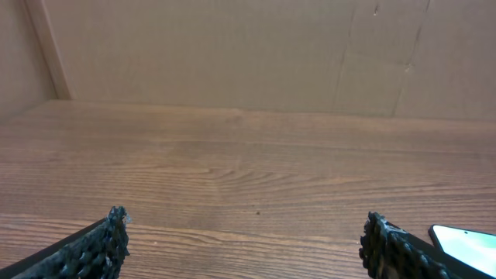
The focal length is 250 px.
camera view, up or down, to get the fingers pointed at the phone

down

